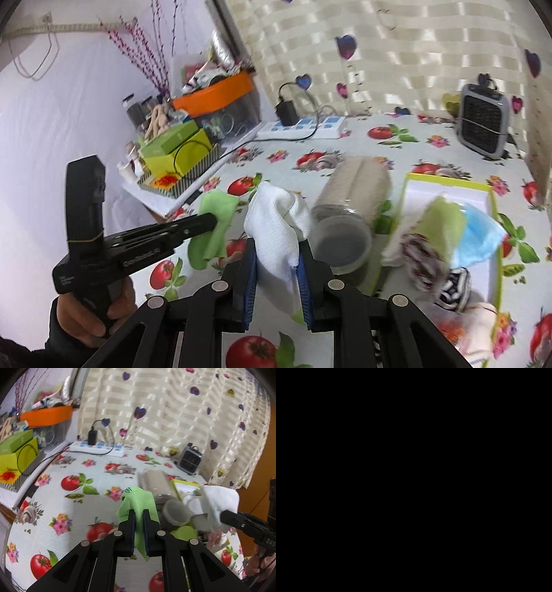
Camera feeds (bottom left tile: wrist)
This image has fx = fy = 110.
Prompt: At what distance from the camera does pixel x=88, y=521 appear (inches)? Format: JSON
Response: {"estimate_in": 8}

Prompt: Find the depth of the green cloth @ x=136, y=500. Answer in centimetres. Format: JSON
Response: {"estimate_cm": 12}

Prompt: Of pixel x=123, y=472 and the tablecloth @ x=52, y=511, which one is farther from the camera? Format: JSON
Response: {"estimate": "pixel x=123, y=472"}

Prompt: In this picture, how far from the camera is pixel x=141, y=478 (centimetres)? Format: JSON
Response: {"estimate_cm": 38}

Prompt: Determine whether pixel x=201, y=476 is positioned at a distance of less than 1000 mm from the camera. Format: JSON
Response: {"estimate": true}

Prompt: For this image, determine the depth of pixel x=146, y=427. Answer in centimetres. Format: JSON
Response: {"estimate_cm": 48}

